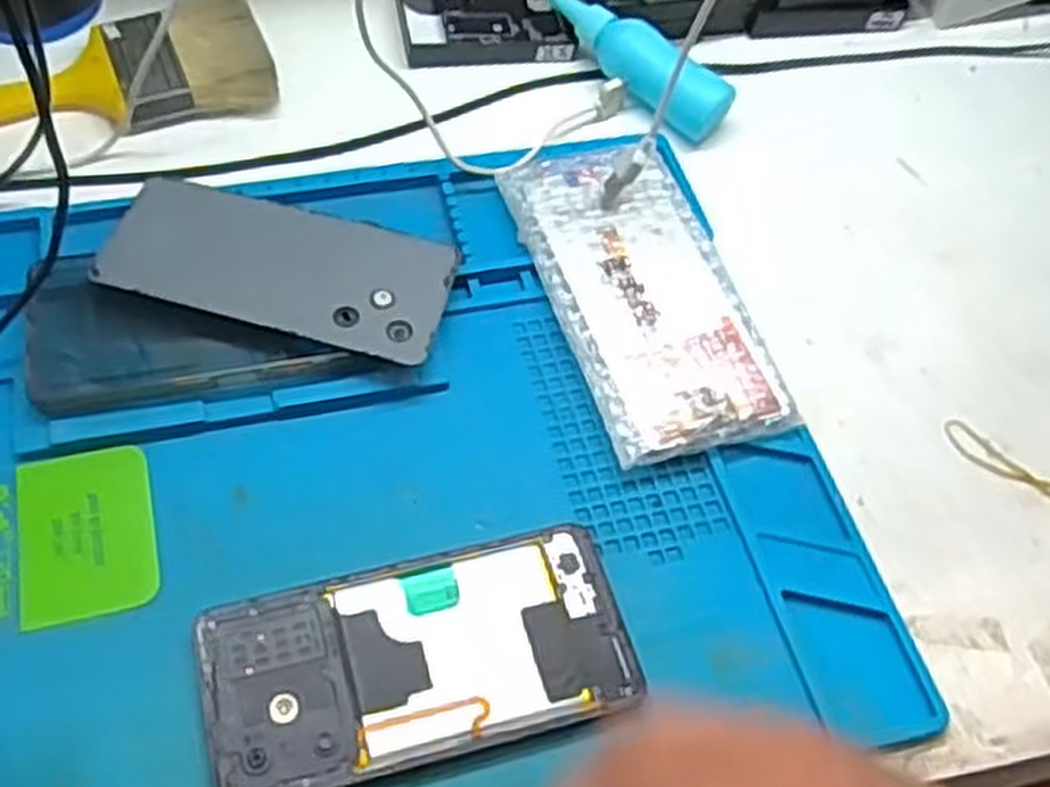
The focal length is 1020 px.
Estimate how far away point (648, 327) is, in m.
0.478
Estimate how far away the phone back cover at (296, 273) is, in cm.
47.2
